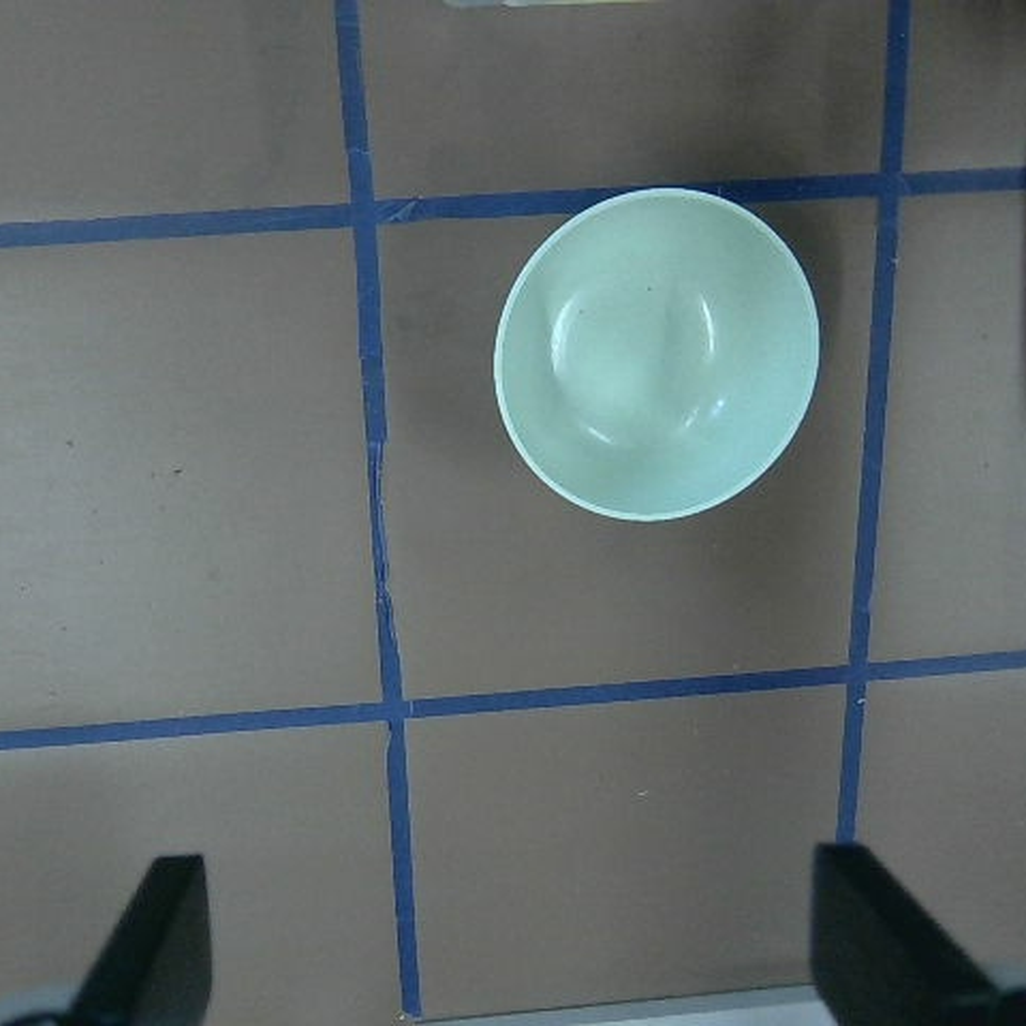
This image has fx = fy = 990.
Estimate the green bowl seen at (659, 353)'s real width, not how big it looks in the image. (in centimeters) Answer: 13.3 centimeters
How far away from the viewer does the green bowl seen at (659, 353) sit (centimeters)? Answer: 45.6 centimeters
